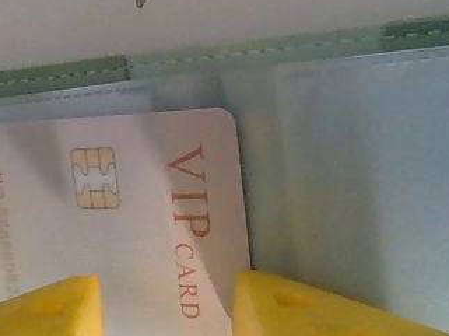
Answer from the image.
Q1. If you want to line up with the card holder near (424, 156), is it a left or a right move?
A1. right

Q2. How much do I need to move up or down, in my own frame, to center the gripper on the card holder near (424, 156), in meters?
A2. 0.028 up

